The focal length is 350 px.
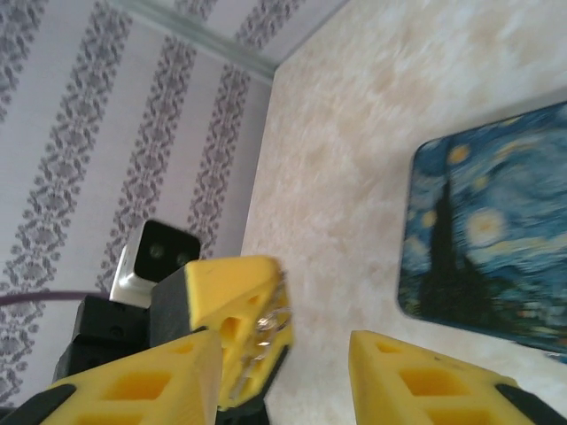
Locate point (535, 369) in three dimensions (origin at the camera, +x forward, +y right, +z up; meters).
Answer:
(0.228, 0.167, -0.102)

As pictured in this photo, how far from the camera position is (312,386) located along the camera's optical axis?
41.2cm

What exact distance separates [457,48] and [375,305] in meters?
0.277

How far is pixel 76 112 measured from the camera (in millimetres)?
628

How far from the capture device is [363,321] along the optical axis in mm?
369

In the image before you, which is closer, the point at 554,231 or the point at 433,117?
the point at 554,231

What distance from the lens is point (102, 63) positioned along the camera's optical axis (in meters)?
0.658

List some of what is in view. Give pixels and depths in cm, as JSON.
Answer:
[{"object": "blue-and-yellow Starry Night case", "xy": [487, 239], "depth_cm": 20.1}, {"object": "key", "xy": [271, 324], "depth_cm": 14.5}]

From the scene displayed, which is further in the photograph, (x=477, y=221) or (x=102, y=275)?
(x=102, y=275)

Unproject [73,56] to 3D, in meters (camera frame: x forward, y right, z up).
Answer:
(0.633, -0.387, 0.294)

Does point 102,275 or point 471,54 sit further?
point 102,275

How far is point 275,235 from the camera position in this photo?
58.6 centimetres

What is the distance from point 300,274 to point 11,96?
1.861 feet

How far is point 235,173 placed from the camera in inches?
30.49

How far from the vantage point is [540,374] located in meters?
0.225

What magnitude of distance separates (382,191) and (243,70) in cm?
56.0

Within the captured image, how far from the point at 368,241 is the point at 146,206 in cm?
46.0

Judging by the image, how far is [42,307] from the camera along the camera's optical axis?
22.62 inches
